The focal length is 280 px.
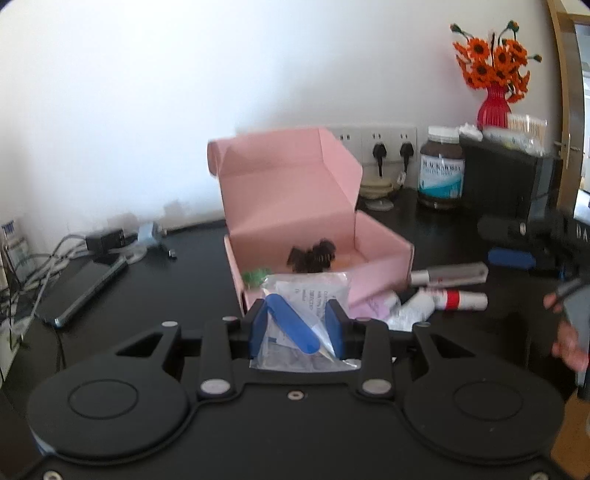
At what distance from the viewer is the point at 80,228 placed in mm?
451

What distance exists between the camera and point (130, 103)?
403 millimetres

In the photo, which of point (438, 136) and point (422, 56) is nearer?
point (438, 136)

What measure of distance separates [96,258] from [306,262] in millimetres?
375

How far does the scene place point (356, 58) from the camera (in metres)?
0.507

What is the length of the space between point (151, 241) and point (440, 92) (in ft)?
2.573

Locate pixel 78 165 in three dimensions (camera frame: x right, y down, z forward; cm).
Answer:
(-43.0, -15.0, 40.4)

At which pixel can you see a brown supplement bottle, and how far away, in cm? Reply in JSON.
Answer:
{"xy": [440, 174], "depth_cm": 46.8}

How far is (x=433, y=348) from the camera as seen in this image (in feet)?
0.245

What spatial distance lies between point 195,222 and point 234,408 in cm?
52.6

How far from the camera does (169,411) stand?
47 millimetres

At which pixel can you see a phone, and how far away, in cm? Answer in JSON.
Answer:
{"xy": [84, 288], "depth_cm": 30.0}

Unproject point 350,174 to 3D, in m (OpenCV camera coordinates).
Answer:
(0.072, -0.088, 0.352)

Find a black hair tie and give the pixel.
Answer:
(312, 254)

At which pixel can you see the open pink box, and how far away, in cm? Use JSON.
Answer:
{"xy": [313, 236], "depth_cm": 34.4}

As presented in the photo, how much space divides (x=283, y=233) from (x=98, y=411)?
0.296 m

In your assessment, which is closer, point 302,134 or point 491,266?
point 491,266

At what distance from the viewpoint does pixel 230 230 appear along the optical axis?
0.317m

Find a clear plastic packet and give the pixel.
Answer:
(310,295)

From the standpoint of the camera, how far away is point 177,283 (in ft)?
1.098

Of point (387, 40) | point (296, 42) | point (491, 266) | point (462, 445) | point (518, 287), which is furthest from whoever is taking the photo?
point (387, 40)

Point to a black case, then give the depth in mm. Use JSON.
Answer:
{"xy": [505, 177], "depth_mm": 419}

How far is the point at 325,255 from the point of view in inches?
12.54
